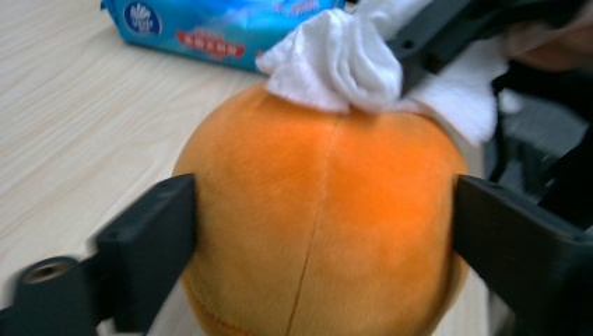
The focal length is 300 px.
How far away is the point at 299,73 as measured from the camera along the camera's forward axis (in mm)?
92

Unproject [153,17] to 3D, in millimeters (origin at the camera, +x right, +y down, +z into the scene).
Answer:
(-119, -126, 253)

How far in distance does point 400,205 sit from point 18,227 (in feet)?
0.67

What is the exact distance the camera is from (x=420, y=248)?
0.08 m

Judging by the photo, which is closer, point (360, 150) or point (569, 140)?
point (360, 150)

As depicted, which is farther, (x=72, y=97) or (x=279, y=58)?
(x=72, y=97)

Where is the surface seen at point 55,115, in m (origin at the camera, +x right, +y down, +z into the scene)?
(-0.176, -0.038, 0.221)

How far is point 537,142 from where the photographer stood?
1.27 m

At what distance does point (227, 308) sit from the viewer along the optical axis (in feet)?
0.27

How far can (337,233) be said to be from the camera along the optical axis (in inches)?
2.90

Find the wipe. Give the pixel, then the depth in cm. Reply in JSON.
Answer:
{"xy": [336, 59], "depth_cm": 8.8}

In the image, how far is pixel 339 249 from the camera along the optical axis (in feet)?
0.24

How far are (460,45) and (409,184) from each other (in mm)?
46

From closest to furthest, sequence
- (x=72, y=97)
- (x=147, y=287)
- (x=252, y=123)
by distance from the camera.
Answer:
(x=147, y=287)
(x=252, y=123)
(x=72, y=97)

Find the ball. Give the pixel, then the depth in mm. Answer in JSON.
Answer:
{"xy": [322, 231], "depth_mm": 74}

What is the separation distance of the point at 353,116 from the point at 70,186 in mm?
187

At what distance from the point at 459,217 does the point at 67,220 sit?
19.8 cm

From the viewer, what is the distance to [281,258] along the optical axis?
0.246 feet

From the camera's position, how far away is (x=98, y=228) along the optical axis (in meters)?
0.17
